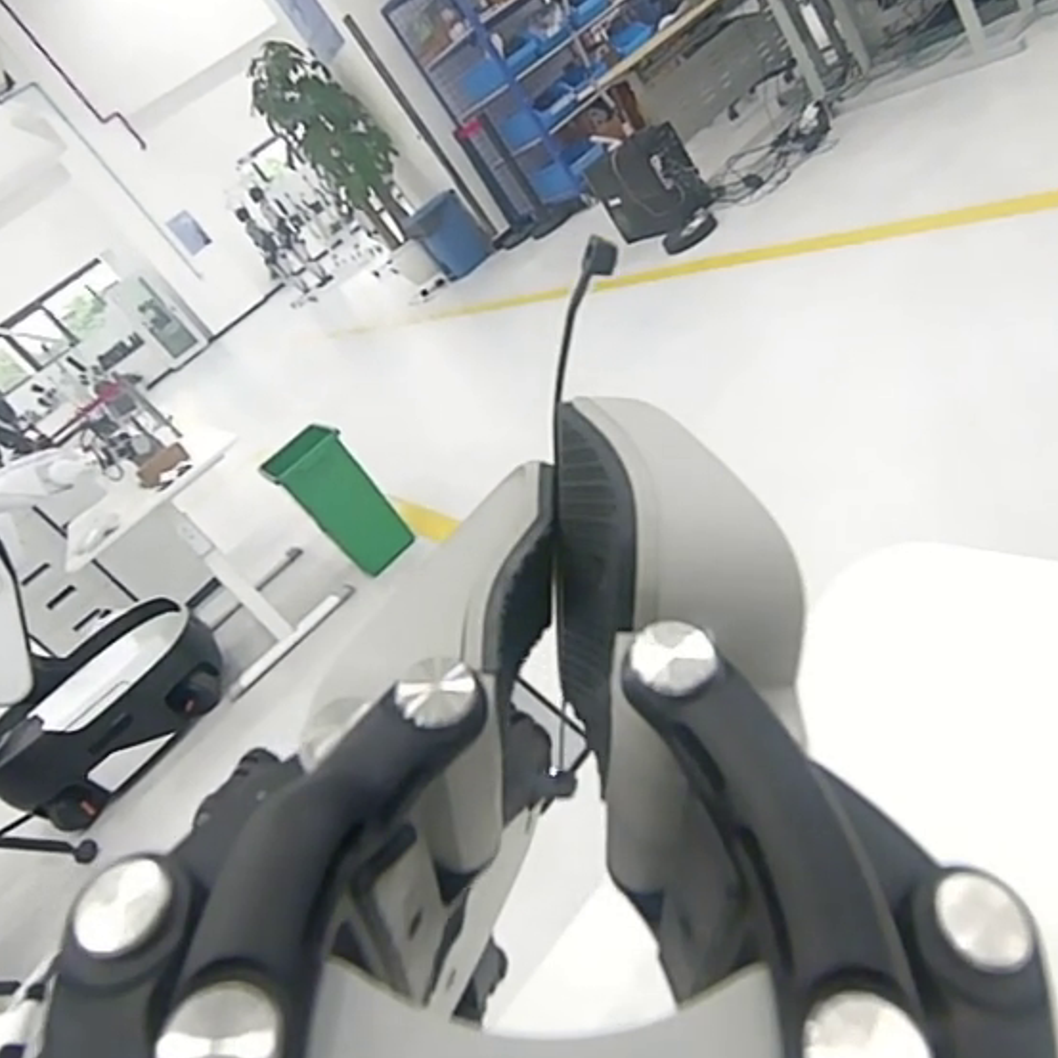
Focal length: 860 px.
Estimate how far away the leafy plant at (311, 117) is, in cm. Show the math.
Actual size ≈ 128.5 cm
Endpoints: (253, 62), (403, 203)
Size in pixels = √((403 - 253)² + (203 - 62)²) = 206 px
Distance from the camera = focal length · actual size / size in pixels = 860 · 128.5 / 206 = 536.5 cm
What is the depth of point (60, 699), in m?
2.547
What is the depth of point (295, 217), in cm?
643.7
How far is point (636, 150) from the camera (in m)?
3.762
